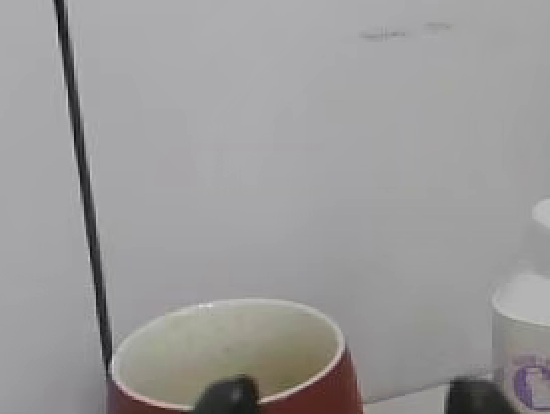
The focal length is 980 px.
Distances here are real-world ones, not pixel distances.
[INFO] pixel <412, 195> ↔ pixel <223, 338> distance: 120 mm
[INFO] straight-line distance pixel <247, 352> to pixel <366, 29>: 142 mm
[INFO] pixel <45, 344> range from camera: 401 mm
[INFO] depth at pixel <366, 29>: 406 mm
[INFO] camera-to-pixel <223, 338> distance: 365 mm
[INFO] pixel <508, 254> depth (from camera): 462 mm
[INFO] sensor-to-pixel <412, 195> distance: 437 mm
